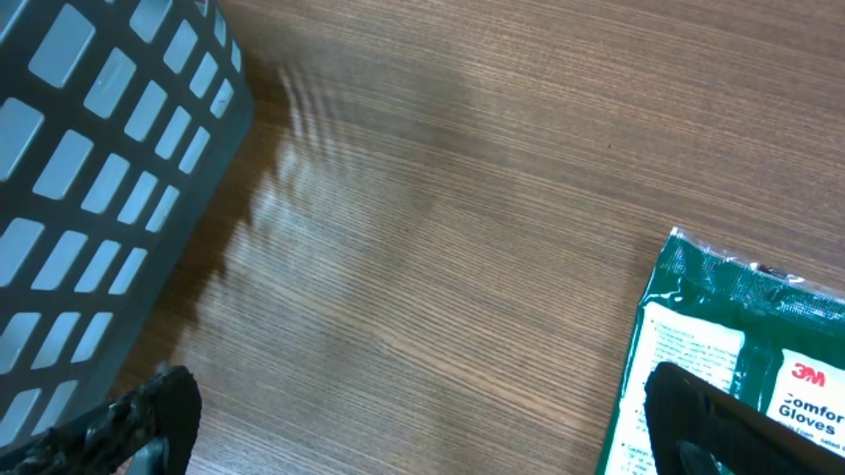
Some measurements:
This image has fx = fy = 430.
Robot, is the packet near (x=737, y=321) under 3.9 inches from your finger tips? no
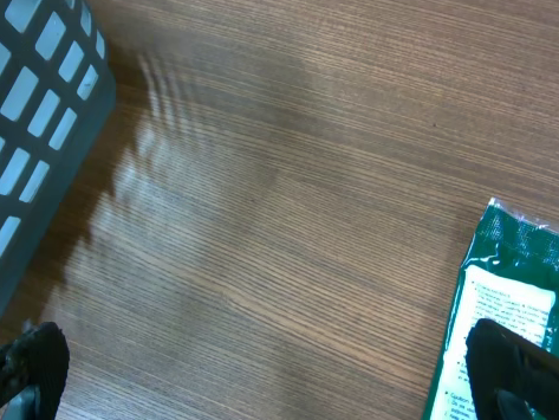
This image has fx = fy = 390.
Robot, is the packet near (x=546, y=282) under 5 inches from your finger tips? no
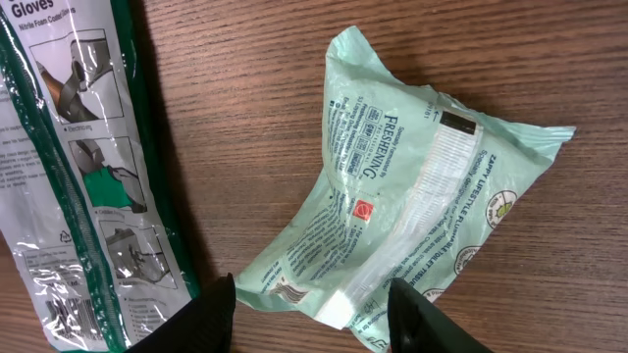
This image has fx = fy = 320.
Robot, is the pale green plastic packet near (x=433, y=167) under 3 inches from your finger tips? yes
